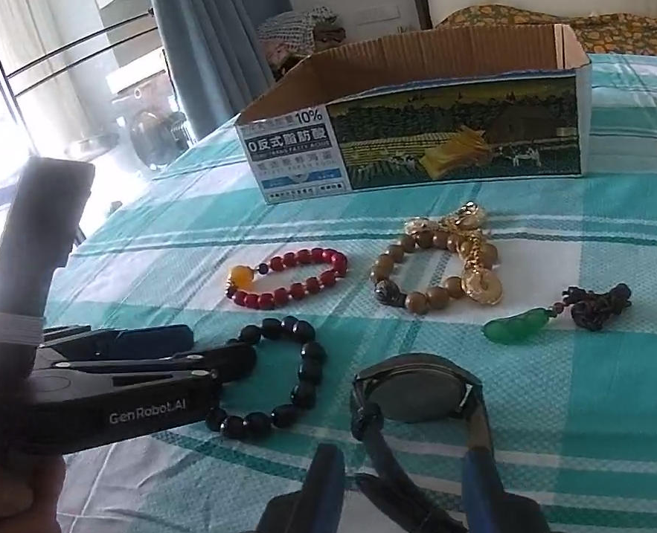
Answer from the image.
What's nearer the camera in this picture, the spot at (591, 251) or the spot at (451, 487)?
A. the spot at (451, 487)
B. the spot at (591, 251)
A

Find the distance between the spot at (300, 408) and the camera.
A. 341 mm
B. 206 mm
B

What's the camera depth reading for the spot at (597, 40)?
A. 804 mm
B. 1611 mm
B

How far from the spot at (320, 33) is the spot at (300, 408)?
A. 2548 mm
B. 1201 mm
A

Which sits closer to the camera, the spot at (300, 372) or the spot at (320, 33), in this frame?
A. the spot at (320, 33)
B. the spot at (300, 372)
B

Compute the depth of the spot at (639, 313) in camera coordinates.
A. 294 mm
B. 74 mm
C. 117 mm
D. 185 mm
D

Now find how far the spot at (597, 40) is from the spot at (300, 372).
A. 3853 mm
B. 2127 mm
B

